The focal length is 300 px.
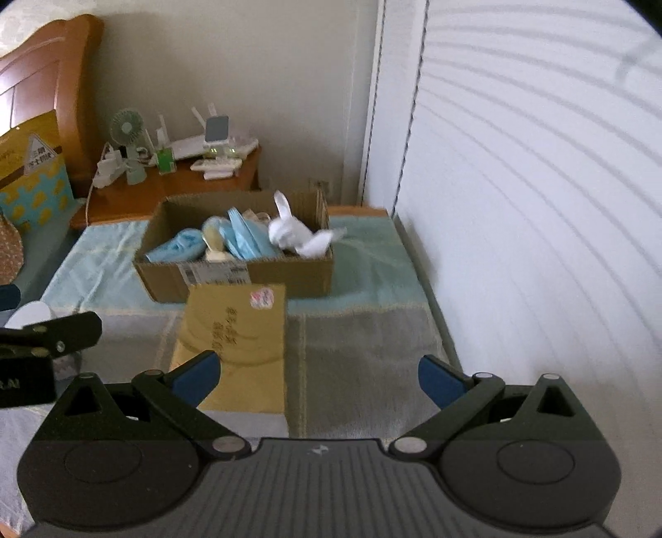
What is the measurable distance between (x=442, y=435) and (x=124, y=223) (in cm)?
57.8

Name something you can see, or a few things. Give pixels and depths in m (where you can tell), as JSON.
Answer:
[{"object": "yellow box", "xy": [238, 331], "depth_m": 0.250}, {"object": "cloth", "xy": [363, 364], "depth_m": 0.291}, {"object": "white-lidded jar", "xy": [31, 312]}]

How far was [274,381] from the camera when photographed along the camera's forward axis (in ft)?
0.724

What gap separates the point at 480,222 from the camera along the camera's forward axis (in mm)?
273

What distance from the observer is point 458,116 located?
0.941ft

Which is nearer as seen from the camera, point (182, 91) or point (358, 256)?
point (358, 256)

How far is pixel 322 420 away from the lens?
0.252 metres

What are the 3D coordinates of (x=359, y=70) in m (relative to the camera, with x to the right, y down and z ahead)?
(0.116, -0.633, 0.748)

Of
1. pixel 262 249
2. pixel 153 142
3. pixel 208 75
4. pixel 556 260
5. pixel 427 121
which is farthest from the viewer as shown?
pixel 153 142

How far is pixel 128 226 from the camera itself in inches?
18.22

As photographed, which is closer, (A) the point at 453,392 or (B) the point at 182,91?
(A) the point at 453,392

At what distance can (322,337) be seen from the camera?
1.037 ft

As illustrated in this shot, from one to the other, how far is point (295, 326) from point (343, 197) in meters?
0.830

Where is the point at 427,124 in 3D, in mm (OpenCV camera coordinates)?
(150, -222, 370)

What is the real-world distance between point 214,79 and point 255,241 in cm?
75.0

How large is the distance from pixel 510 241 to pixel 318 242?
0.625ft

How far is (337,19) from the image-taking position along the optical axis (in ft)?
2.111

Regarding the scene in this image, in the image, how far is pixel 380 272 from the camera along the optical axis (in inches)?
15.39
